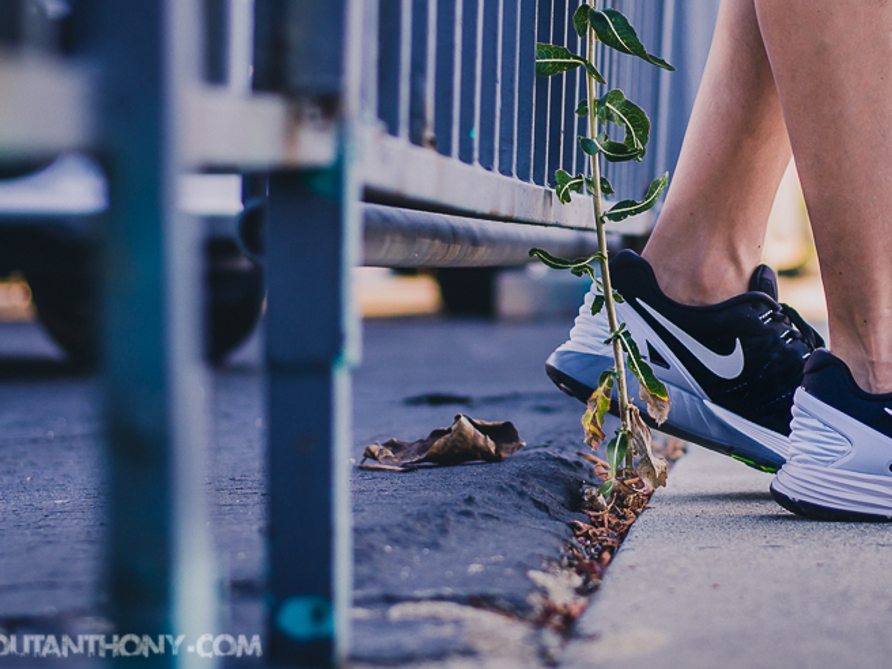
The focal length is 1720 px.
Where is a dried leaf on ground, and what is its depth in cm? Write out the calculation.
Pixel: (448, 446)
Edge pixels: (361, 462), (518, 435)
Span in pixels = √((518 - 361)² + (462 - 435)²) = 159 px
Actual span ≈ 11.5 cm
Distance = focal length · actual span / span in pixels = 1720 · 11.5 / 159 = 124.4 cm
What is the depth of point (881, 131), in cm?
109.7
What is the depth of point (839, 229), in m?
1.121
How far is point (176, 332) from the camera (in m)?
0.676
